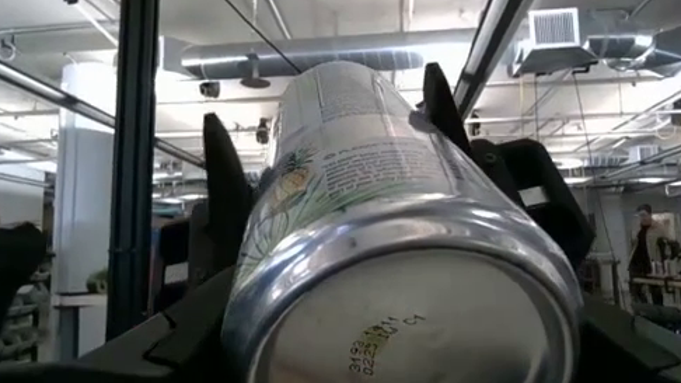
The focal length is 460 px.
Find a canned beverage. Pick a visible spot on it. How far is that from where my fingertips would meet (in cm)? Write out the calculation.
Where the fingertips would meet: pixel (389, 276), depth ≈ 10.9 cm
Canned beverage: pixel (401, 323), depth ≈ 6.8 cm
Ahead = object depth - fingertip depth = 6.8 - 10.9 = -4.1 cm
Right of the fingertips ≈ -0.2 cm
Down from the fingertips ≈ 0.0 cm
Straight-line distance = √(ahead² + right² + down²) = √((-4.1)² + (-0.2)² + 0.0²) = 4.1 cm
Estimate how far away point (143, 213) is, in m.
0.531
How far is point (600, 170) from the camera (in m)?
4.968
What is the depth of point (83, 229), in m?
3.615
